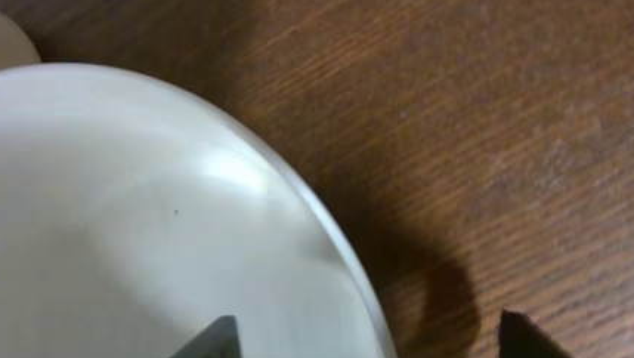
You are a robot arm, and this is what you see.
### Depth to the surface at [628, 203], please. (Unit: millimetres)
99 mm

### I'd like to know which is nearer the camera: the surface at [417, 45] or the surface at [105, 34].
The surface at [417, 45]

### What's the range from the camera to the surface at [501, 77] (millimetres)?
107 mm

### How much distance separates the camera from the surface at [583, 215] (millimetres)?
102 mm

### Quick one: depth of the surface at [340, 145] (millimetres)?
117 mm

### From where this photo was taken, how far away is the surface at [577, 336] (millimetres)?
101 mm

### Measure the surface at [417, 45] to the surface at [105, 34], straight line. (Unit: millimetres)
86 mm

